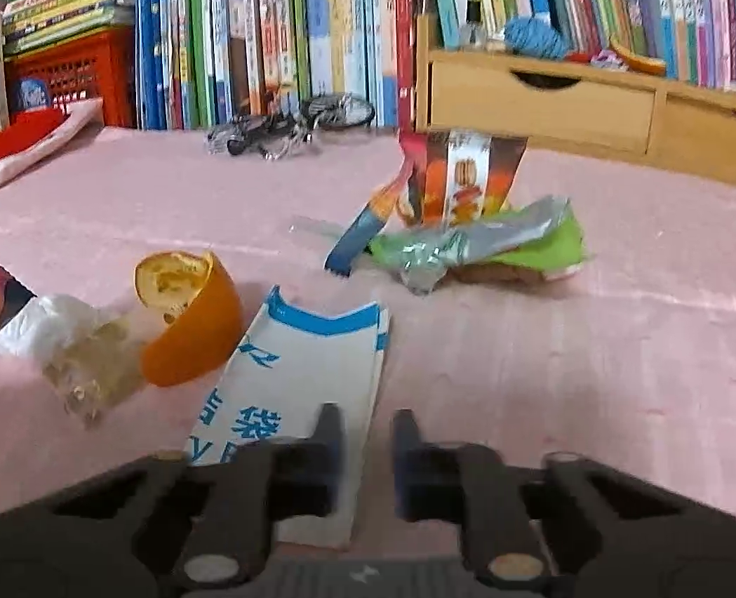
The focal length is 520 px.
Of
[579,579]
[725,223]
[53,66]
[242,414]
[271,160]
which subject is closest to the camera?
[579,579]

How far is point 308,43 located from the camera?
56.5 cm

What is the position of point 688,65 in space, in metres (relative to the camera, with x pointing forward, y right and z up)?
(0.421, 0.327, 0.236)

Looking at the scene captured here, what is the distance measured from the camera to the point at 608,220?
0.333 meters

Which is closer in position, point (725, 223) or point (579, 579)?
point (579, 579)

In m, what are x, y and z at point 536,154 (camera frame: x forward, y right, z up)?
(0.463, 0.159, 0.136)

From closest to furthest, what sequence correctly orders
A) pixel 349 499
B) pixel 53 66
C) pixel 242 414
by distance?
pixel 349 499, pixel 242 414, pixel 53 66

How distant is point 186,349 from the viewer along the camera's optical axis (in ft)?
0.649

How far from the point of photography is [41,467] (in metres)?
0.159

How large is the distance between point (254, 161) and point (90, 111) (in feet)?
0.940

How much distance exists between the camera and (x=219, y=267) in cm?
21.3

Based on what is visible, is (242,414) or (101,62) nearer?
(242,414)

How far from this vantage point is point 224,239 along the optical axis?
30.9 cm

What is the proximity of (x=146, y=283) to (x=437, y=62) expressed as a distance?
1.324ft

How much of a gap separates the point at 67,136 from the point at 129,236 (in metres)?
0.311

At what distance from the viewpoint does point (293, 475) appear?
0.088 metres

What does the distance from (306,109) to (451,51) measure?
163 millimetres

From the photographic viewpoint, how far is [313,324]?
0.232m

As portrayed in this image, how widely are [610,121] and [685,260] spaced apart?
24.4 centimetres

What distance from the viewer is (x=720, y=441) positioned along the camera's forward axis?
16.4 centimetres

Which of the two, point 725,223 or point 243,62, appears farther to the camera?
point 243,62

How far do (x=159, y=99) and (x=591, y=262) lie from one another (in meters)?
0.545

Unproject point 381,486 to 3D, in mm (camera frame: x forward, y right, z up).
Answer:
(159, 4, -60)
